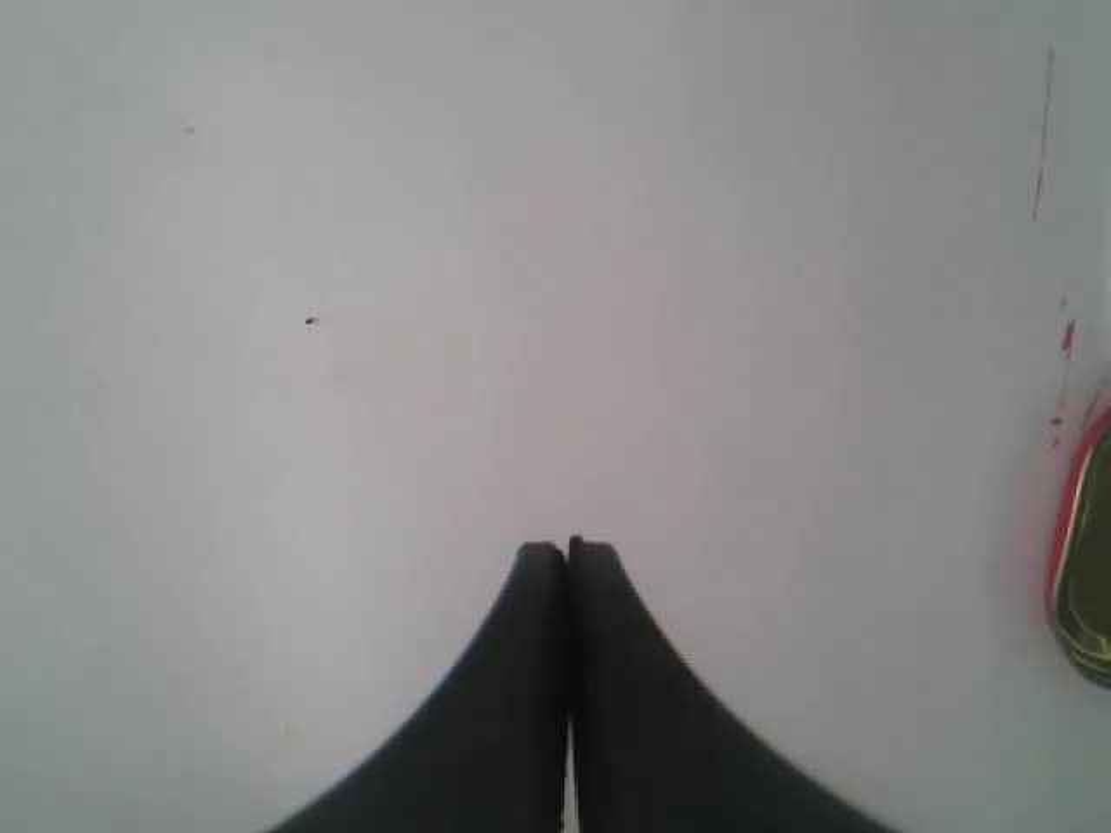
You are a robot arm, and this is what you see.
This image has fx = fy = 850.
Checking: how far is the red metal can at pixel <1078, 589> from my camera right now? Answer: Looks like 22.2 cm.
